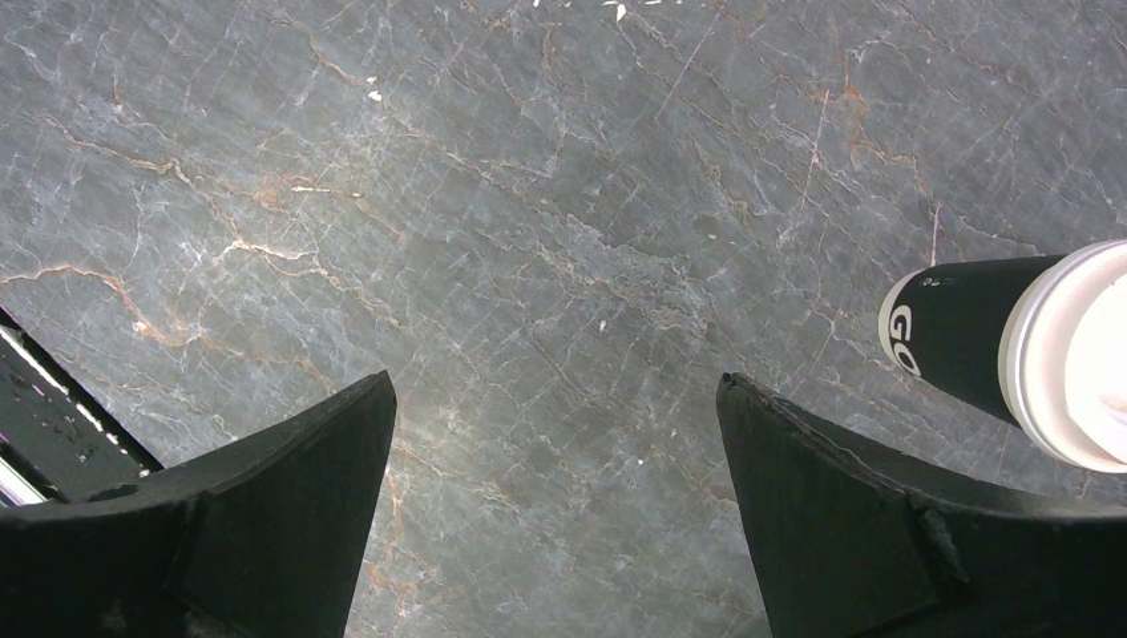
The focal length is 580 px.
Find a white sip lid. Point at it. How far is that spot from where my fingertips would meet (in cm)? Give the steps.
Where the fingertips would meet: pixel (554, 385), depth ~ 15.0 cm
White sip lid: pixel (1062, 352), depth ~ 20.3 cm
Ahead = object depth - fingertip depth = 20.3 - 15.0 = 5.3 cm
Right of the fingertips ~ 18.1 cm
Down from the fingertips ~ -0.5 cm
Total distance = sqrt(ahead**2 + right**2 + down**2) = sqrt(5.3**2 + 18.1**2 + (-0.5)**2) = 18.9 cm
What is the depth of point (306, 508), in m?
0.098
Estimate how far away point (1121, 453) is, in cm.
20.7
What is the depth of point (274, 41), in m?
0.275
